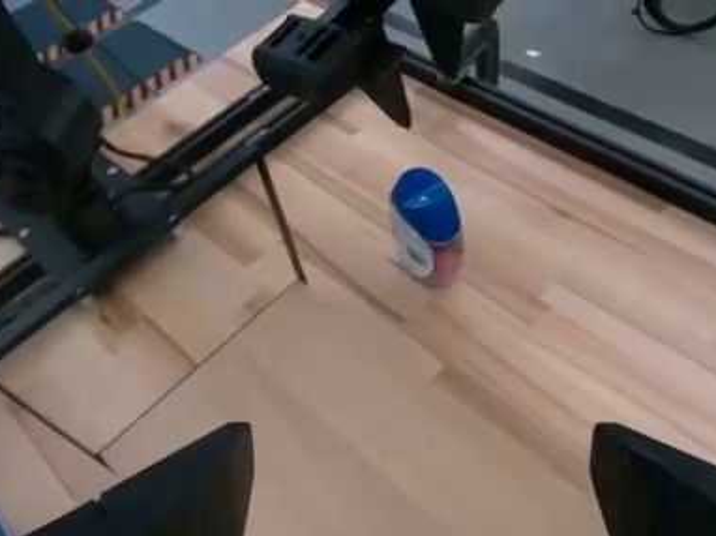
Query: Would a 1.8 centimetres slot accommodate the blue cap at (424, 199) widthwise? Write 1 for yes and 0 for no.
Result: 0
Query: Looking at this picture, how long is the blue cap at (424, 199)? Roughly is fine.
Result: Approximately 6 centimetres.
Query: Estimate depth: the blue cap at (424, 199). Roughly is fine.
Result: Approximately 46 centimetres.
